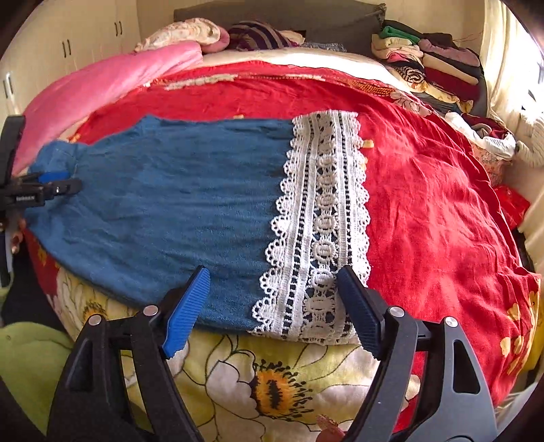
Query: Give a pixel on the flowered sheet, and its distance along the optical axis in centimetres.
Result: (x=272, y=381), 8.6cm
